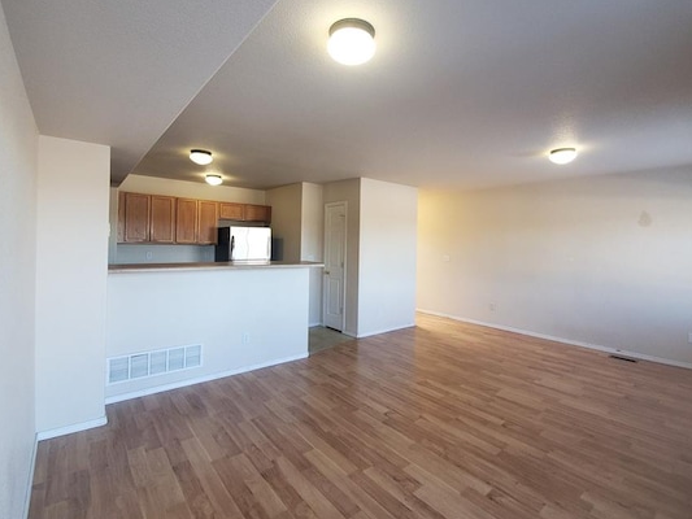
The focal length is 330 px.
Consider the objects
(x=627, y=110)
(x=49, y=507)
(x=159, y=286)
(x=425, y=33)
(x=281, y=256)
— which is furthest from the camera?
(x=281, y=256)

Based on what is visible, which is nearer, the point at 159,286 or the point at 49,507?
the point at 49,507

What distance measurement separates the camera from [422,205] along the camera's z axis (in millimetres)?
6887

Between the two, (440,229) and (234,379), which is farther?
(440,229)

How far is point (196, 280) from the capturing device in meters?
3.33

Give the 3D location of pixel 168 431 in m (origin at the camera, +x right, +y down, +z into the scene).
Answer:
(-1.33, 1.28, 2.52)

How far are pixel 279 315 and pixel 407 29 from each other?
10.6 feet

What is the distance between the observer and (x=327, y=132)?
2.96m

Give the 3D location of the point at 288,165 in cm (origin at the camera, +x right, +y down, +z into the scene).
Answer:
(-76, -127, 427)

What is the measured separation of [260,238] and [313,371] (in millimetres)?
2679

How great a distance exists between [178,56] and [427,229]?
6.01 meters

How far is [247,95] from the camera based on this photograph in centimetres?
220

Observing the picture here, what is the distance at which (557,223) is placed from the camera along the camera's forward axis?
5.01m

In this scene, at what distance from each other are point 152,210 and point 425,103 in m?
4.48

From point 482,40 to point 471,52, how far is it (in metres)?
0.10

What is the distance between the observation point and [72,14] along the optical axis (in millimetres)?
1096

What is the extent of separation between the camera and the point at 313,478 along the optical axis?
2.08 m

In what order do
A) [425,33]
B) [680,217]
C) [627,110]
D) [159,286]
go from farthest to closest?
1. [680,217]
2. [159,286]
3. [627,110]
4. [425,33]

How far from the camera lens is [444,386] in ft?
11.3

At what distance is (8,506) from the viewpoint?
4.45 ft

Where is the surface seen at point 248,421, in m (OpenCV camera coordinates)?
(-0.78, 1.28, 2.69)

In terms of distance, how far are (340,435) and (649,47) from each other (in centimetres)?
303

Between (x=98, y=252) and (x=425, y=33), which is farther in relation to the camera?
(x=98, y=252)
